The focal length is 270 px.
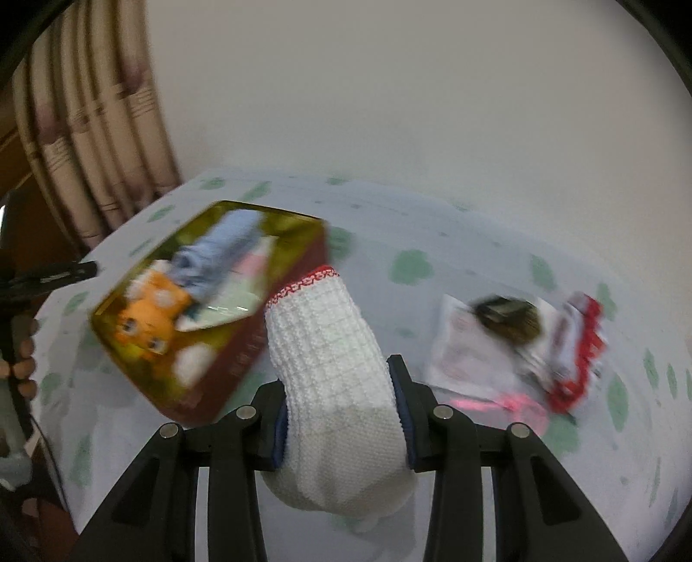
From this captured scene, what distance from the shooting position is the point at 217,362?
162mm

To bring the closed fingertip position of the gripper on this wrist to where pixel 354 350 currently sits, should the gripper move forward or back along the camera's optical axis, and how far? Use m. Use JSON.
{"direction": "back", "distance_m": 0.040}

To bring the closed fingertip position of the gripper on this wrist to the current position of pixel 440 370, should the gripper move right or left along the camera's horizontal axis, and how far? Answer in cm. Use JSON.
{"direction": "right", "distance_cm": 7.8}

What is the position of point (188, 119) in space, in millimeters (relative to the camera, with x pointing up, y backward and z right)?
(449, -491, -406)

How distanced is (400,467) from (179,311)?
0.724ft

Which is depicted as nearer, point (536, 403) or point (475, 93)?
point (536, 403)

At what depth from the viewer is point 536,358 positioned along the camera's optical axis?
17.5 centimetres

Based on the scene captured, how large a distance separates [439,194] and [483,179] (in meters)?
0.073

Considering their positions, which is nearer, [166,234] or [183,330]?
[183,330]

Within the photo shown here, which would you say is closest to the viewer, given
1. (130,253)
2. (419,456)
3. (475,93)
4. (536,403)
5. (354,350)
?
(419,456)

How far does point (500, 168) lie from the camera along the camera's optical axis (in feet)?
0.935

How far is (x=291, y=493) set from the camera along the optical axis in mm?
67

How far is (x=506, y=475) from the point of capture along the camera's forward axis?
5.2 cm

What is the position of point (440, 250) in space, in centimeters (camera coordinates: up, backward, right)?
(5.0, -30.3, 11.5)

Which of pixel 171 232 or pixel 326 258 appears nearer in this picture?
pixel 326 258

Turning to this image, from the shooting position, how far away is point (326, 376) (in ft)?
0.274

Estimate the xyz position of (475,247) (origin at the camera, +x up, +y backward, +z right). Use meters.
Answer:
(0.057, -0.306, 0.165)

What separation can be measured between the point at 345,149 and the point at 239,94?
0.855 feet

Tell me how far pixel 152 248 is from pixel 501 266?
1.620 feet

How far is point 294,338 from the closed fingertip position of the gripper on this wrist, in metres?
0.047

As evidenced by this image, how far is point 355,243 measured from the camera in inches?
12.40

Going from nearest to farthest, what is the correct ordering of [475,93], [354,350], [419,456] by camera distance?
[419,456], [354,350], [475,93]

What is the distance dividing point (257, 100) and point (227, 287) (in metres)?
0.387

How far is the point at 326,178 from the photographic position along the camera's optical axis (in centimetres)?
43.1

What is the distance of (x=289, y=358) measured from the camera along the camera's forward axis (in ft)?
0.291

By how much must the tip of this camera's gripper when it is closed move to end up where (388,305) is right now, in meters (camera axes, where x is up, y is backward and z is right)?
(0.024, -0.122, 0.041)

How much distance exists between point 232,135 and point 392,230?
426 mm
